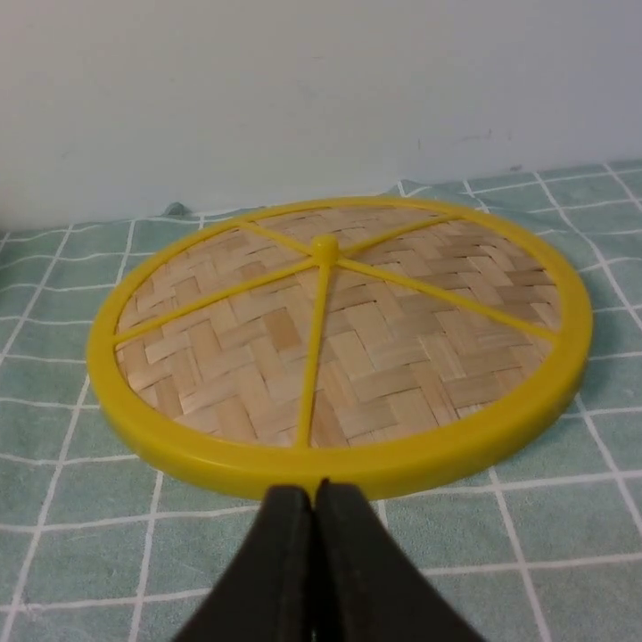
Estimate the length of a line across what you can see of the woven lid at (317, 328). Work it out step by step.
True size ≈ 21.0 cm
Endpoints: (112, 350), (563, 303)
Size in pixels = √((563 - 112)² + (350 - 303)²) = 453 px
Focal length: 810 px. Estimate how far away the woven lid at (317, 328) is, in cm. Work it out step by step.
Distance = focal length · true size / size in pixels = 810 · 21.0 / 453 = 37.5 cm
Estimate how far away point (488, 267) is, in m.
0.40
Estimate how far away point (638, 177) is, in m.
0.50
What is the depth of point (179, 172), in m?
0.52
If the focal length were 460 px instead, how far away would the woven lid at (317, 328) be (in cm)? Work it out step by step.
Distance = focal length · true size / size in pixels = 460 · 21.0 / 453 = 21.3 cm
